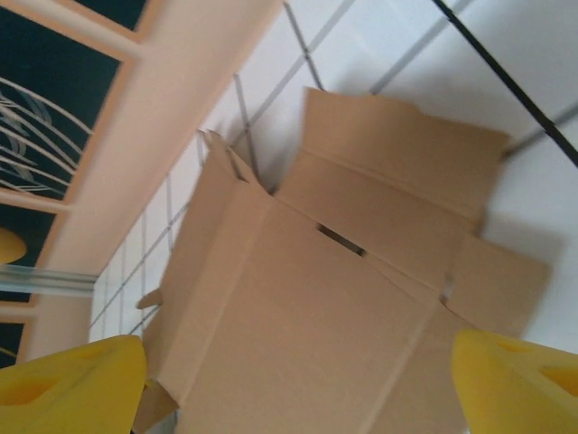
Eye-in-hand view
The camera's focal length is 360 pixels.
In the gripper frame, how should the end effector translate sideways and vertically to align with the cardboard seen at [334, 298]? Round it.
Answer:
3 cm to the right, then 7 cm down
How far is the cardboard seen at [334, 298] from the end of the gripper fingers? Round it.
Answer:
About 13 cm
